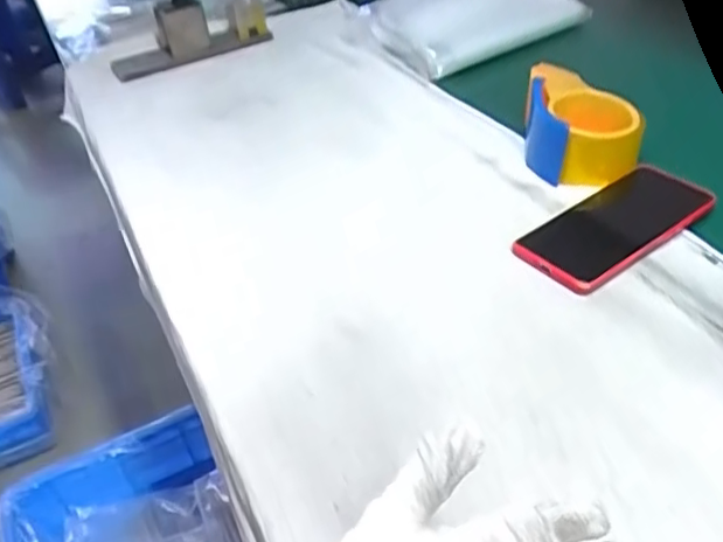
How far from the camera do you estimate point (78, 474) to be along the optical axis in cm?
94.6

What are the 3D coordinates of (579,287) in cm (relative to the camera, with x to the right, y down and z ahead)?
(16.1, 1.2, 50.7)

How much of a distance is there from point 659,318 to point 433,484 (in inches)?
10.30

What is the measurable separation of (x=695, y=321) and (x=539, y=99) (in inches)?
9.52

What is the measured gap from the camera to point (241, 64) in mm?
849

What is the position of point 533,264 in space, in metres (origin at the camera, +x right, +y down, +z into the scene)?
(0.132, -0.005, 0.527)

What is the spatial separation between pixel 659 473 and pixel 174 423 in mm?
729

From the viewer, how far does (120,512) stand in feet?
3.16

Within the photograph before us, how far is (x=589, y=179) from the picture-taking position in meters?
0.61

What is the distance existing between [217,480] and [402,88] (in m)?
0.56

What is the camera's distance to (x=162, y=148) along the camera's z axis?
0.90 meters

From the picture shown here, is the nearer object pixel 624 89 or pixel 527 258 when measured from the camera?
pixel 527 258

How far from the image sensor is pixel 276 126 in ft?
2.97

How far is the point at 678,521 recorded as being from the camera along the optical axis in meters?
0.38

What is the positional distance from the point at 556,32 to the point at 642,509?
63.2 cm

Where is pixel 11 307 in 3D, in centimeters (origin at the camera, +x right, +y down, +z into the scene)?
(-73.7, 7.7, 144.3)

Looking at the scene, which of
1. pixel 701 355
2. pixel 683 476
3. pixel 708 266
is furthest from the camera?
pixel 708 266

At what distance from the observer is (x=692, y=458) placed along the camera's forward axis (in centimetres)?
40.2

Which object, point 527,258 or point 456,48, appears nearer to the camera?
point 527,258

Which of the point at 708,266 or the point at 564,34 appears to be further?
the point at 564,34

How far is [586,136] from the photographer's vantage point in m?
0.58

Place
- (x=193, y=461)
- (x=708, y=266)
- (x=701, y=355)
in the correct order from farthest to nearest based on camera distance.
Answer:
(x=193, y=461)
(x=708, y=266)
(x=701, y=355)

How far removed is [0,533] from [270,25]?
745mm
